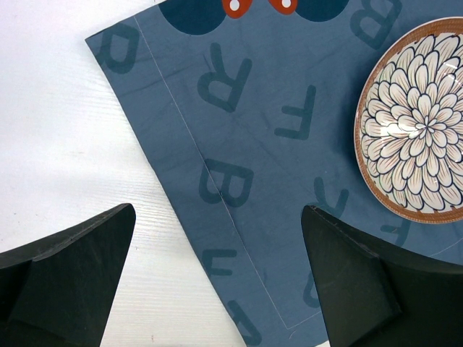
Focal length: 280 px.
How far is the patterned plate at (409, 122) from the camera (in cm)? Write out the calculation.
Actual size ≈ 18.2 cm
Edges: (408, 33), (408, 218)
Apparent size = 218 - 33 = 185 px
Distance = focal length · actual size / apparent size = 280 · 18.2 / 185 = 27.5 cm
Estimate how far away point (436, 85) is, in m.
0.301
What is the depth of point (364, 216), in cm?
31.9
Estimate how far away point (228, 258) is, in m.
0.310
